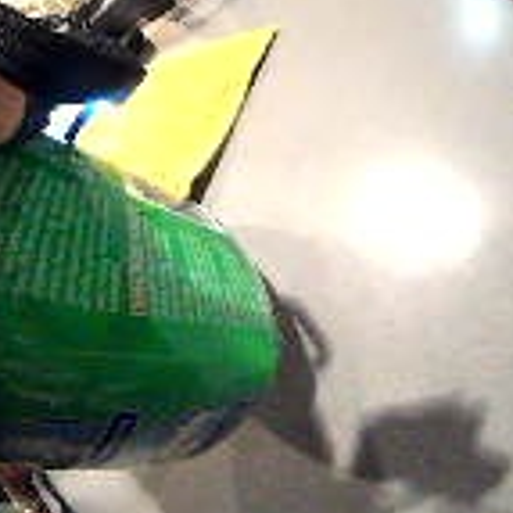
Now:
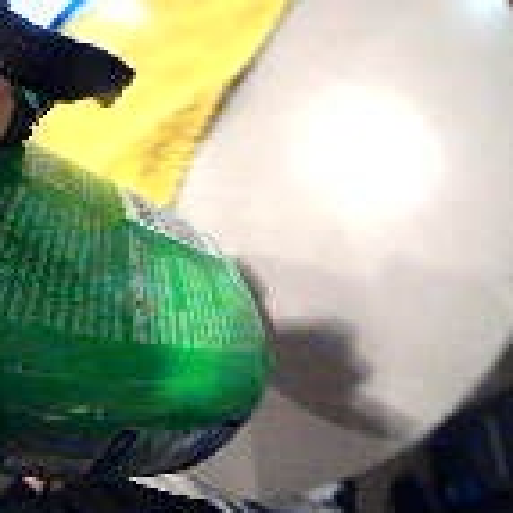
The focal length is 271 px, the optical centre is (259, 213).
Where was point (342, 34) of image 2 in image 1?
[316, 89]
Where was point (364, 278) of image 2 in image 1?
[387, 404]
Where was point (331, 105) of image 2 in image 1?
[314, 176]
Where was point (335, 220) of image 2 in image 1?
[338, 329]
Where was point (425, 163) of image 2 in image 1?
[451, 221]
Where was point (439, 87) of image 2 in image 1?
[446, 114]
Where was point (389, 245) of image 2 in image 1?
[419, 354]
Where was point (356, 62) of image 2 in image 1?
[337, 116]
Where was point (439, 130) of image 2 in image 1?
[461, 170]
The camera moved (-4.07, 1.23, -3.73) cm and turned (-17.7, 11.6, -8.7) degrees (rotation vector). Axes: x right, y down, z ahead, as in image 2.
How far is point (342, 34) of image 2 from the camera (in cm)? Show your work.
Same point in image 1: (316, 89)
Lens distortion: too large to triangulate
Depth ≈ 17.3 cm
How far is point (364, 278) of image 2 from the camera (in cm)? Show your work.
Same point in image 1: (387, 404)
Lens distortion: too large to triangulate
Depth ≈ 15.1 cm
